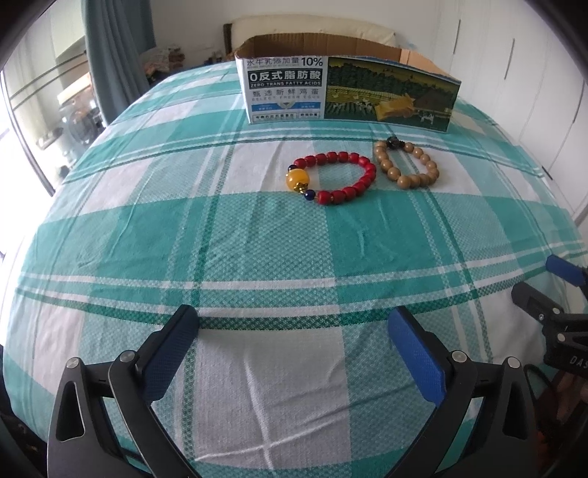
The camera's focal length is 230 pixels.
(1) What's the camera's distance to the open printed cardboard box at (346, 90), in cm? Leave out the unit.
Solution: 20.3
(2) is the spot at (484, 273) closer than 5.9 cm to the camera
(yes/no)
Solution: No.
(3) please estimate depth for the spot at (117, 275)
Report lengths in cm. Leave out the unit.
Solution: 12.3
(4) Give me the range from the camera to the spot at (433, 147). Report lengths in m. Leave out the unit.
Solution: 0.213
